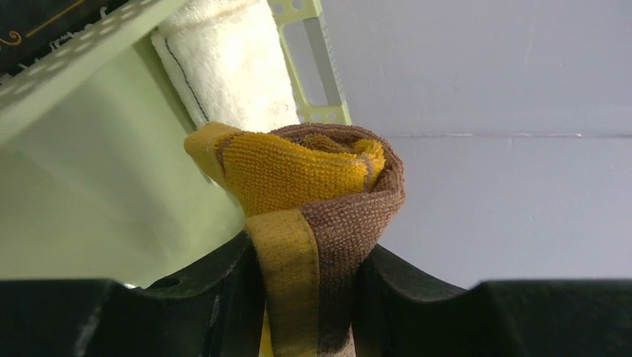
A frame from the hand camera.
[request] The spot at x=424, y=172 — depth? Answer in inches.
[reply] 17.6 inches
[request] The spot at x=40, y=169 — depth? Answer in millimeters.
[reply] 156 millimeters
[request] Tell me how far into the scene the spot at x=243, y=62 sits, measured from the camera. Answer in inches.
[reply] 8.0 inches
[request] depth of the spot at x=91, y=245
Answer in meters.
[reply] 0.181 meters
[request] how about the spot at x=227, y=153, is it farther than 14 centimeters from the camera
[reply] No
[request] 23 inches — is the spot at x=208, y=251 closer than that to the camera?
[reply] Yes
